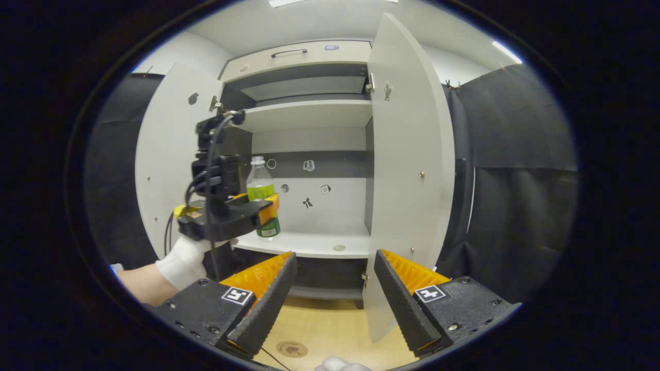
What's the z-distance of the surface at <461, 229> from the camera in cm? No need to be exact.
85 cm or so.
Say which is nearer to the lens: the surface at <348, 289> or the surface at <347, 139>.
The surface at <348, 289>, I think.
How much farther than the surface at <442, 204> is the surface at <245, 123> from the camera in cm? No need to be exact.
Close to 38 cm.
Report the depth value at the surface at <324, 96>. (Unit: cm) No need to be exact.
About 63 cm from the camera.
